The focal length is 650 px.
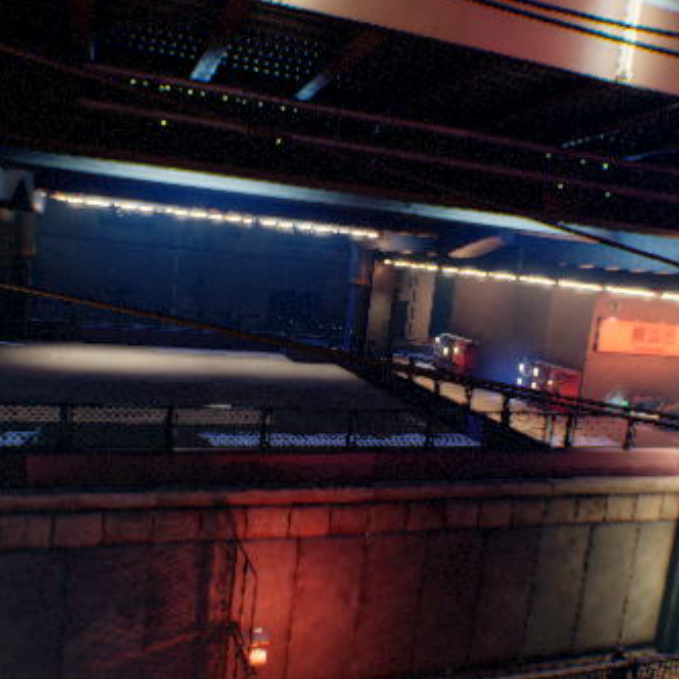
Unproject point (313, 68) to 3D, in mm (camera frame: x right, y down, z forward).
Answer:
(-421, -4279, 10288)

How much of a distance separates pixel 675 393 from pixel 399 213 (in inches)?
880

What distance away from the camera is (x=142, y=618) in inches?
660

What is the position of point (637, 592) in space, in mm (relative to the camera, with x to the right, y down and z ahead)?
(10190, 8694, 23136)

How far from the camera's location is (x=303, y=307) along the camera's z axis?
5523cm

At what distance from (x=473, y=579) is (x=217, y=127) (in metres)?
16.0

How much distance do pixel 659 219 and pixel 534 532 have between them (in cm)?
1094

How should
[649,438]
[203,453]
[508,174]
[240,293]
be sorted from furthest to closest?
1. [240,293]
2. [649,438]
3. [203,453]
4. [508,174]

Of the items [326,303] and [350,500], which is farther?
[326,303]

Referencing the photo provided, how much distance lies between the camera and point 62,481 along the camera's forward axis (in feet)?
51.4

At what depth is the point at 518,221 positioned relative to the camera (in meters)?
19.5

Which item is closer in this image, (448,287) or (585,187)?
(585,187)

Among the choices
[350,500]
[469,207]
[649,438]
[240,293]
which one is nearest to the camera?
[469,207]

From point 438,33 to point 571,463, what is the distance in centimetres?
1646

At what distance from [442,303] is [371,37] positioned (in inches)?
2222

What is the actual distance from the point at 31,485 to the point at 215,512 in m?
4.56

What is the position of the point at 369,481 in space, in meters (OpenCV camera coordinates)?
(0.81, 4.05, 18.76)

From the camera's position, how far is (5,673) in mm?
15713

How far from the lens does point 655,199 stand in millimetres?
13861

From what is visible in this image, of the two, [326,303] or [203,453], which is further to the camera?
[326,303]

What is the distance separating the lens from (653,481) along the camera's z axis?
22278 mm

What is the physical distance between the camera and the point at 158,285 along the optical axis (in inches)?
1861

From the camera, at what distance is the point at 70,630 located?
53.0 feet
